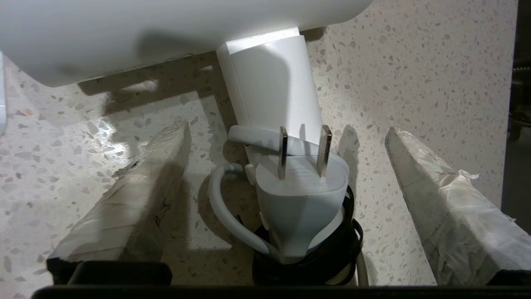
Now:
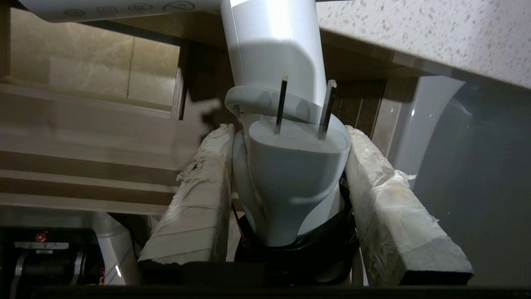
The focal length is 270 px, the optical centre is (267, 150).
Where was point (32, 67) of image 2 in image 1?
out of view
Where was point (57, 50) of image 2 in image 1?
out of view
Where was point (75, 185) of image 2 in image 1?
out of view
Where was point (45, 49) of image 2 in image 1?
out of view
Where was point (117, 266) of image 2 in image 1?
out of view
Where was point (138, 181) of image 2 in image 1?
out of view
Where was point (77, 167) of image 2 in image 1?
out of view
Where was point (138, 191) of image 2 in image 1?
out of view
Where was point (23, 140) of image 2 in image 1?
out of view
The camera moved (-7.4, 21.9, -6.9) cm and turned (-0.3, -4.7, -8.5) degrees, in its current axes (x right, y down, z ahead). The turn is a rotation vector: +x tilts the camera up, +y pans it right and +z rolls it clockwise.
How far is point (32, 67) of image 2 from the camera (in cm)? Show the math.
Match in image 1: out of view, so can't triangulate
Estimated depth ≈ 83.6 cm
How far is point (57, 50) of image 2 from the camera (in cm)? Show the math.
Match in image 1: out of view, so can't triangulate
Estimated depth ≈ 84.3 cm
